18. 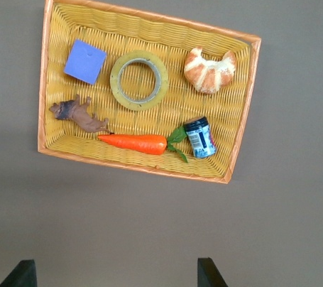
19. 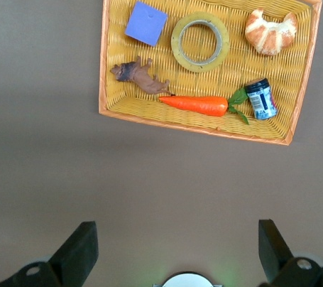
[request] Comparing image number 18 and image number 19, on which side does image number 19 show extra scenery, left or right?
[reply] left
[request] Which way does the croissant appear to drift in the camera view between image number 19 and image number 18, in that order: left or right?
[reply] left
